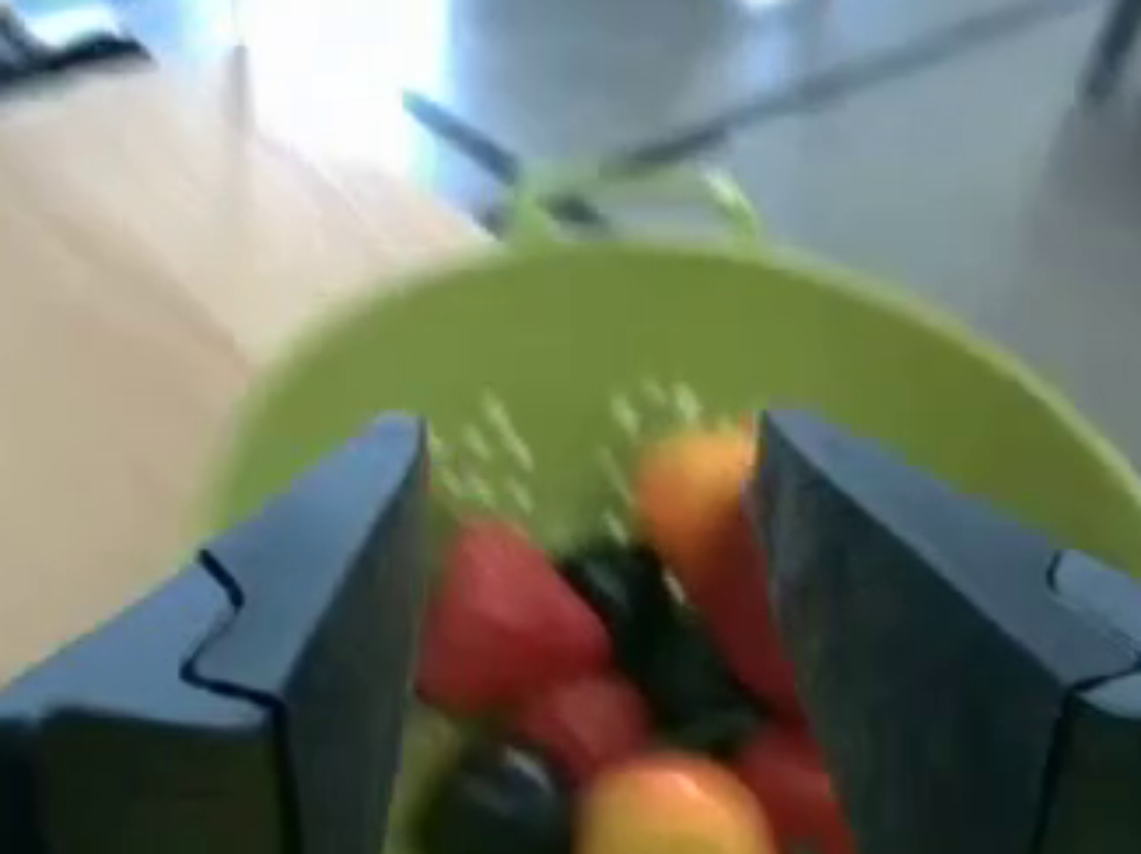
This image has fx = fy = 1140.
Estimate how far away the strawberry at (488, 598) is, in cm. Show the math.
Physical size: about 2.9 cm
Edges: (462, 532), (526, 695)
Apparent size = sqrt((526 - 462)^2 + (695 - 532)^2) = 175 px
Distance = focal length * physical size / apparent size = 1140 * 2.9 / 175 = 18.9 cm
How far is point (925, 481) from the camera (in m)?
0.089
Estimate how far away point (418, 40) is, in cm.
271.1
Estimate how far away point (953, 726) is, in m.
0.073
